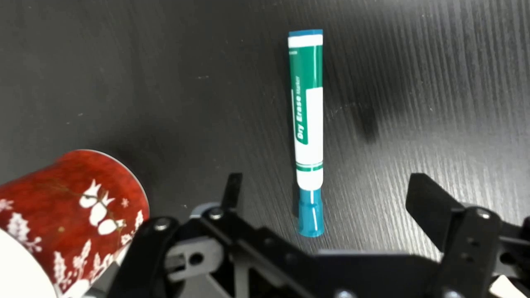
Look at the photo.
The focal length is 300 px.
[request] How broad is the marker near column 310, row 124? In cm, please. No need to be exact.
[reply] approximately 2 centimetres
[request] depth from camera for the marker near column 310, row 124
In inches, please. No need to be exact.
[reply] approximately 7 inches
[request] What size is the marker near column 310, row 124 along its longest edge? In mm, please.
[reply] approximately 135 millimetres
